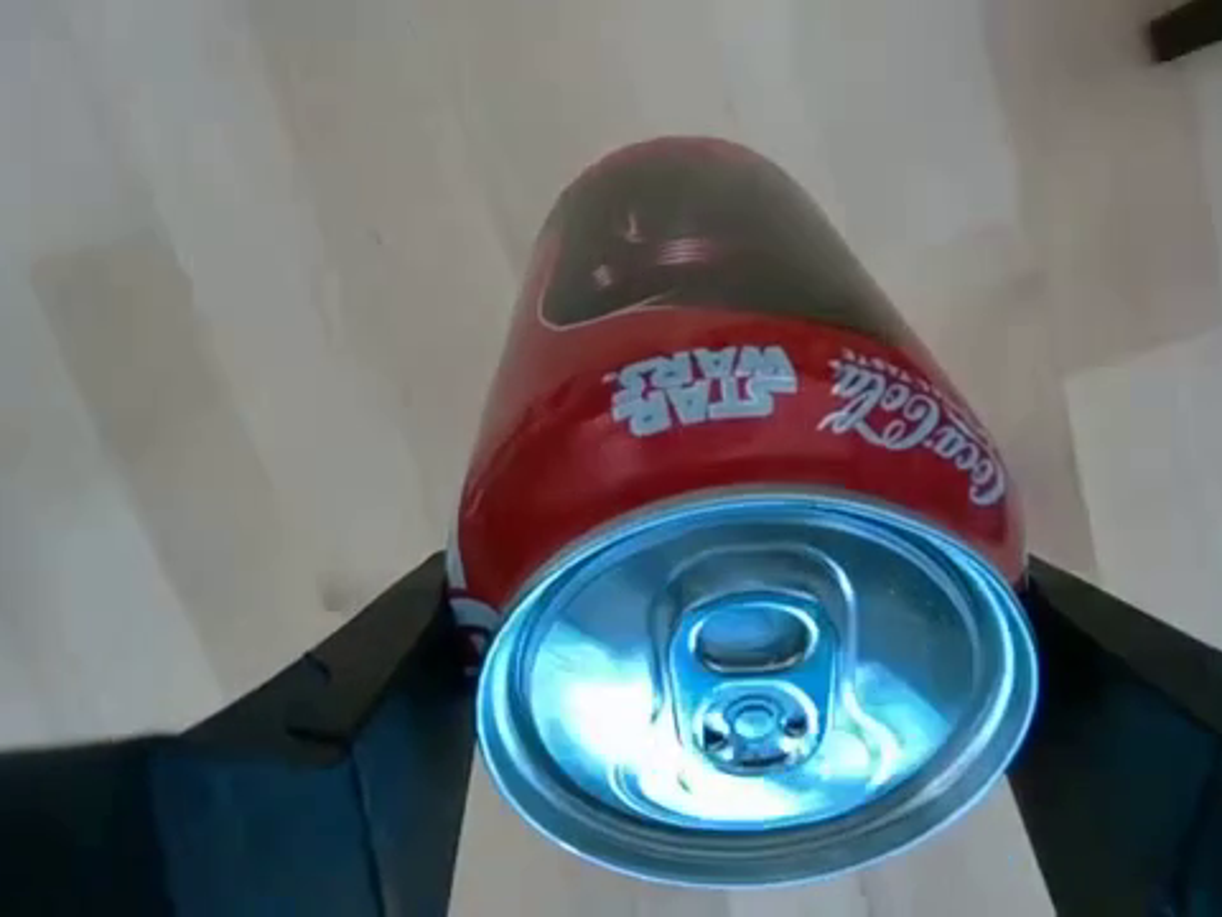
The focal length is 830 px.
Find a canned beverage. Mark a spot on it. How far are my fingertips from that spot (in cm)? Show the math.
Where the fingertips would meet: pixel (721, 599), depth ≈ 10.9 cm
Canned beverage: pixel (734, 546), depth ≈ 7.8 cm
Ahead = object depth - fingertip depth = 7.8 - 10.9 = -3.1 cm
Right of the fingertips ≈ -0.2 cm
Down from the fingertips ≈ -1.0 cm
Total distance = √(ahead² + right² + down²) = √((-3.1)² + (-0.2)² + (-1.0)²) = 3.3 cm
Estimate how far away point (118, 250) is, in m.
0.245
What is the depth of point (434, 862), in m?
0.089
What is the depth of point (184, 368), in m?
0.252
